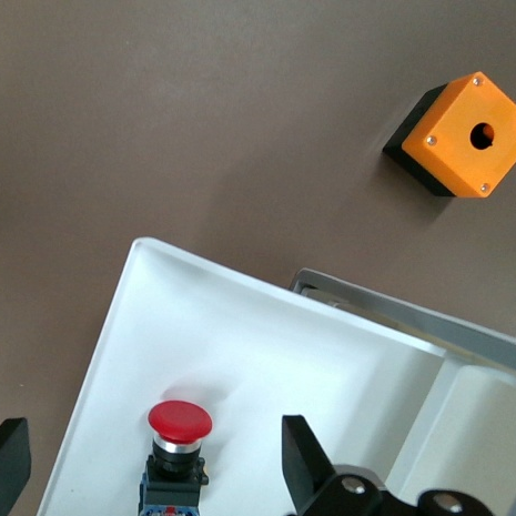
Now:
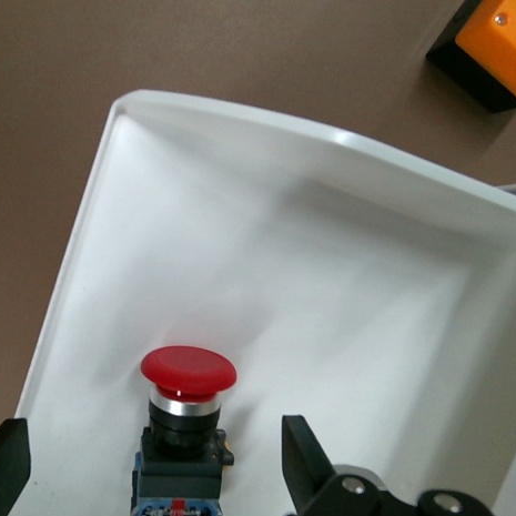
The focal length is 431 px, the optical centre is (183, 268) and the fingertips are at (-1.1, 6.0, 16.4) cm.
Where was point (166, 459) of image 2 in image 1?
[164, 480]
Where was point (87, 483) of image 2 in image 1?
[107, 491]
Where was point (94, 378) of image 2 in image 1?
[115, 421]
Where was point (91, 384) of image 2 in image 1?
[112, 425]
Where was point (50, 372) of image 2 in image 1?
[85, 416]
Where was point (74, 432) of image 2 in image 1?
[100, 456]
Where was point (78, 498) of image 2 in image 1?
[101, 502]
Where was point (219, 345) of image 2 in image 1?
[200, 402]
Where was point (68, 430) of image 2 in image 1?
[96, 455]
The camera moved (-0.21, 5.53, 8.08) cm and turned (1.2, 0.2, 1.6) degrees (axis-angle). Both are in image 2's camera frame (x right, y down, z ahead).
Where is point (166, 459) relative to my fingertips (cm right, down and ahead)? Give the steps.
Match in image 1: (164, 480)
Lens distortion: small, but the shift is too small to rely on once the turn is undone
Depth by eye ≈ 16.6 cm
Right of the camera = (x - centre x) · depth / focal length = (166 - 183) · 16.6 / 431 = -0.7 cm
Down from the camera = (y - centre y) · depth / focal length = (459 - 268) · 16.6 / 431 = 7.4 cm
From the fingertips = (right, down, depth) - fingertips = (-0.7, 7.4, 16.6) - (-1.1, 6.0, 16.4) = (0.4, 1.4, 0.2) cm
Would closing now pinch that exact spot? maybe
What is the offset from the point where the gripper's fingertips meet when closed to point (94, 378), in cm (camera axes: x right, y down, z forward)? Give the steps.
Match in image 1: (115, 421)
Lens distortion: small
With the camera's turn undone = (115, 421) rotated by (-1.2, -0.2, -1.6) degrees = (117, 433)
Shift in y = 433 - 378 = 55 px
Pixels from centre = 433 - 268 = 165 px
Depth = (focal length · move down - pixels from centre · move ahead) / shift = (431 · 5.53 - 165 · 8.08) / 55 = (2383.43 - 1333.2) / 55 = 1050.23 / 55 = 19.1 cm
Right of the camera = (x - centre x) · depth / focal length = (94 - 183) · 19.1 / 431 = -3.9 cm
Down from the camera = (y - centre y) · depth / focal length = (378 - 268) · 19.1 / 431 = 4.9 cm
From the fingertips = (right, down, depth) - fingertips = (-3.9, 4.9, 19.1) - (-1.1, 6.0, 16.4) = (-2.8, -1.1, 2.7) cm
Would closing now pinch that exact spot? no
